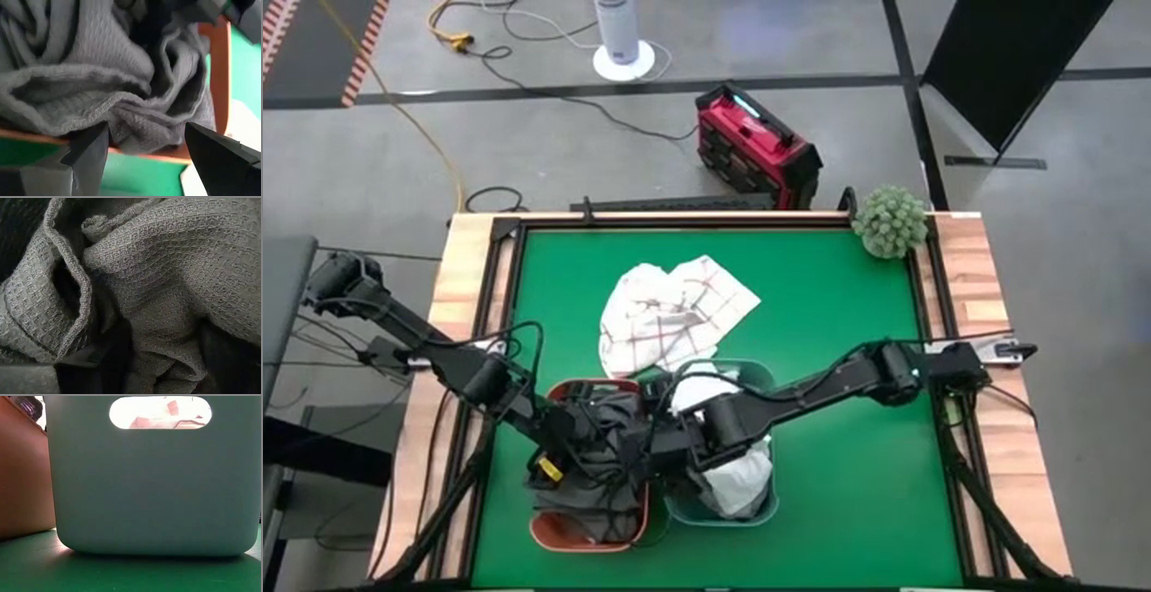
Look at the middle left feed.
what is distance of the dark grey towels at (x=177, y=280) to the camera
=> 3.1 inches
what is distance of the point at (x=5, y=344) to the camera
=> 2.9 inches
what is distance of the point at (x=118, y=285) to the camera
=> 3.1 inches
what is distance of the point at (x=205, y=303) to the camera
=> 2.9 inches
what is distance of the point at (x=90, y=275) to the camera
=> 3.1 inches
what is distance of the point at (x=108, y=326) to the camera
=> 3.4 inches
